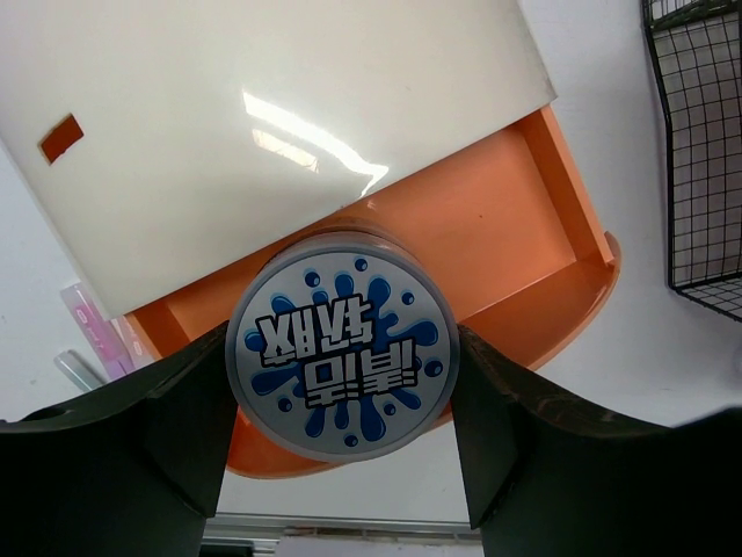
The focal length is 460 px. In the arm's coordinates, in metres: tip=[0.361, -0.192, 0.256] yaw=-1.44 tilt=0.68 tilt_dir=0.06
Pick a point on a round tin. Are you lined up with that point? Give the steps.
Round tin: at (343, 333)
Spot straight below the gripper: (345, 334)
Error right in the picture ≈ -0.001 m
Error up in the picture ≈ 0.009 m
Picture right, in the arm's axes = (cos(yaw), sin(yaw)) = (cos(-1.44), sin(-1.44)) = (0.130, -0.991)
Picture up, in the arm's axes = (-sin(yaw), cos(yaw)) = (0.991, 0.130)
Move = error right · picture right + error up · picture up = -0.001 · (0.130, -0.991) + 0.009 · (0.991, 0.130) = (0.009, 0.002) m
New position = tip + move = (0.361, -0.192) + (0.009, 0.002) = (0.370, -0.190) m
Distance to move = √(0.009² + 0.002²) = 0.009 m
Lined up (within 0.02 m)? 0.009 < 0.02, so yes
